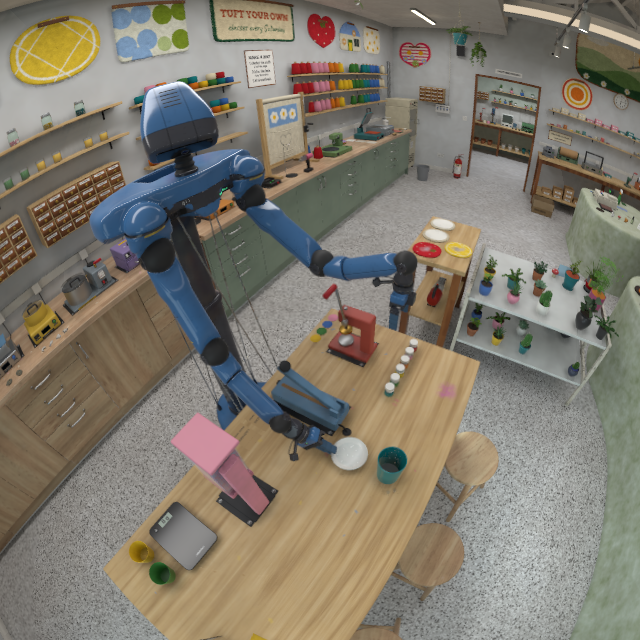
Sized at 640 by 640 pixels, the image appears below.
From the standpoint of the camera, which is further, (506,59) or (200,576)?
(506,59)

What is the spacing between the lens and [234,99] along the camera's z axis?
259.5 centimetres

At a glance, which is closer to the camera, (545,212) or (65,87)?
(65,87)

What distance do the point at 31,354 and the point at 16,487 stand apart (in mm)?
950

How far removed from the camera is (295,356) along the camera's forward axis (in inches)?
58.26

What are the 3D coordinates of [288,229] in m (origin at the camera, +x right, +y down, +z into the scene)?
(-0.110, -0.315, 1.108)

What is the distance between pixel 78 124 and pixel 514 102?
970.2cm

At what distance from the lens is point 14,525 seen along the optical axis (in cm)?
128.8

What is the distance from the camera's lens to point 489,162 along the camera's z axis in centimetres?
672.2

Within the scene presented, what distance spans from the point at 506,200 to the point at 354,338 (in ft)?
16.51

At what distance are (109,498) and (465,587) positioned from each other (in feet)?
7.36

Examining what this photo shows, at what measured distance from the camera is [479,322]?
84.22 inches

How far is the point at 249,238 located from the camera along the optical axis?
2.73m

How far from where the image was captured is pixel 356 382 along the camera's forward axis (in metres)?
1.35

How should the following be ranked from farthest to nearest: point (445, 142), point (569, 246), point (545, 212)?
point (445, 142), point (545, 212), point (569, 246)

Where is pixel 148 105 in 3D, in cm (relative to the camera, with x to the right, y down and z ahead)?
(-50.8, -63.6, 73.3)

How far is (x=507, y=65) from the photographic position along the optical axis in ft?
12.68

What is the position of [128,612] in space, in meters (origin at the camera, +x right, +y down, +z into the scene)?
(-1.097, 1.676, 1.105)

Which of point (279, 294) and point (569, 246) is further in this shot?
point (569, 246)

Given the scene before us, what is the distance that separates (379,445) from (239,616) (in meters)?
0.78

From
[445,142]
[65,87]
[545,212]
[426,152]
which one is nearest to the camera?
[65,87]

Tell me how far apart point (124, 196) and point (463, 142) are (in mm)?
6420

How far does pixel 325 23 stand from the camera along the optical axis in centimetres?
303.9
